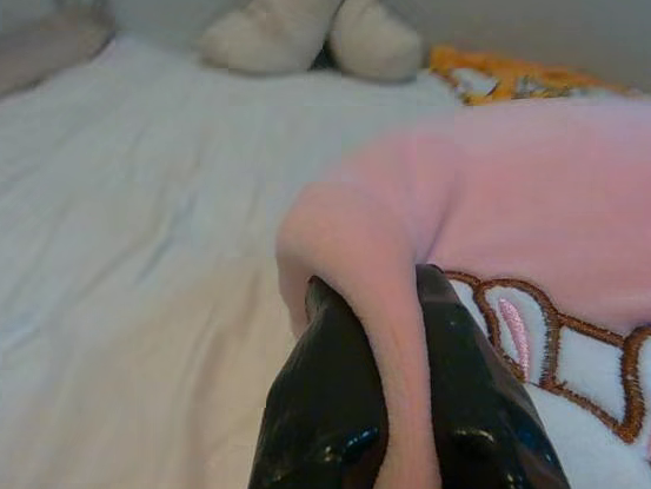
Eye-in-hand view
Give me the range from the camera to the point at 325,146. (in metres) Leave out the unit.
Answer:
0.688
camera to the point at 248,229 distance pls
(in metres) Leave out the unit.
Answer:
0.497
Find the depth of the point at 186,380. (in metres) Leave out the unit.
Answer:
0.330
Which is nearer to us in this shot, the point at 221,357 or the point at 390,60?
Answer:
point at 221,357
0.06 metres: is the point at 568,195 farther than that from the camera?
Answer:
Yes.
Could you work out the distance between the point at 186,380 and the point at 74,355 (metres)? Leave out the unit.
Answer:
0.084
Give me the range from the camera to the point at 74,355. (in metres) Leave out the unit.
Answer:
0.341
